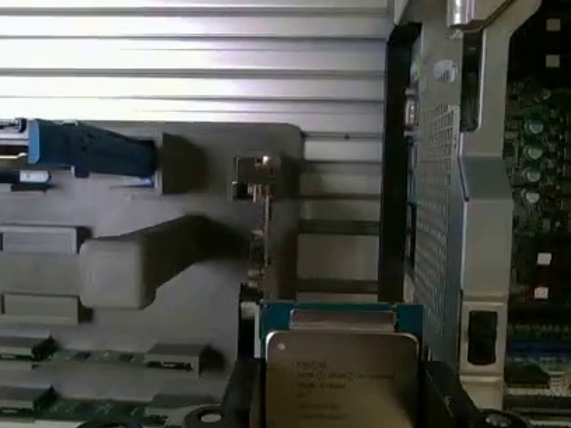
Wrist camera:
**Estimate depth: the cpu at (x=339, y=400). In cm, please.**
About 13.5 centimetres.

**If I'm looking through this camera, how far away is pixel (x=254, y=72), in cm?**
About 36.1 centimetres.

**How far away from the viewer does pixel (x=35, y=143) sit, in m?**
About 0.204 metres.

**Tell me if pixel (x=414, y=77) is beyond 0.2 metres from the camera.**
Yes.

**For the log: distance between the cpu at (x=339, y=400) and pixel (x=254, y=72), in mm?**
About 267 millimetres.

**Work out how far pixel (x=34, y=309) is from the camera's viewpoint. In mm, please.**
About 367 millimetres.

